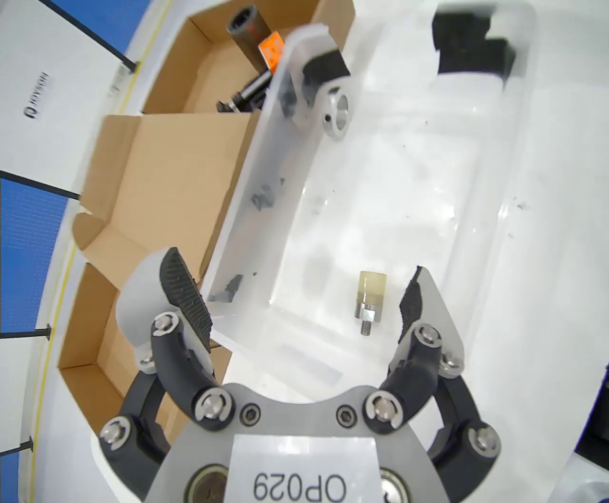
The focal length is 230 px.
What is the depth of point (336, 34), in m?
0.275
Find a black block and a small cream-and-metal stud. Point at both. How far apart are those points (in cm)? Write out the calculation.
Black block: pixel (468, 46), depth: about 16.1 cm
Small cream-and-metal stud: pixel (369, 299), depth: about 21.3 cm
Difference across the image: about 21.5 cm
Depth difference = 21.3 - 16.1 = 5.2 cm
Straight-line distance = sqrt(difference across the image^2 + depth difference^2) = sqrt(21.5^2 + 5.2^2) = 22.1 cm
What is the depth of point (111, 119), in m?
0.368
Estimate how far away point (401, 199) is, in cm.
23.2
